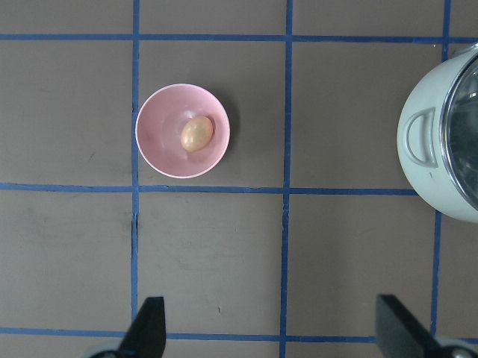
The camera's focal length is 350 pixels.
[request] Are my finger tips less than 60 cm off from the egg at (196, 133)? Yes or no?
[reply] yes
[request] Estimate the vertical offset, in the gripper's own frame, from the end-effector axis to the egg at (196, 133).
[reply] up 8.9 cm
